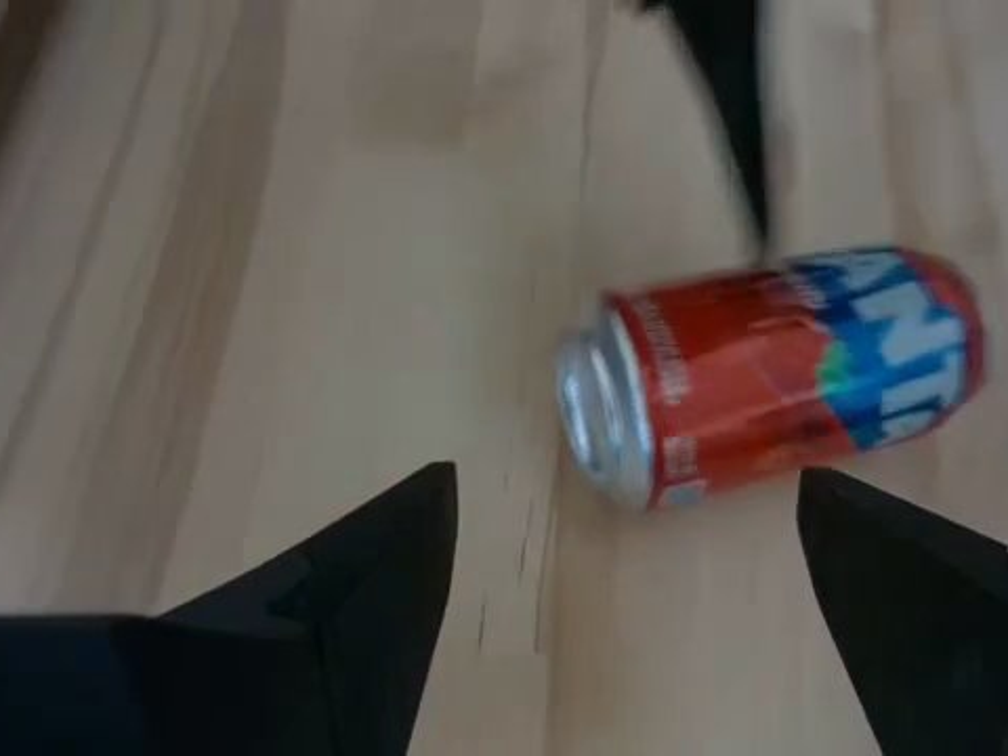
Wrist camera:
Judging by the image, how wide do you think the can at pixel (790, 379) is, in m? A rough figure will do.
About 0.05 m.
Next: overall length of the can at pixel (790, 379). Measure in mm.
About 117 mm.
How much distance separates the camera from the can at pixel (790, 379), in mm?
About 168 mm.
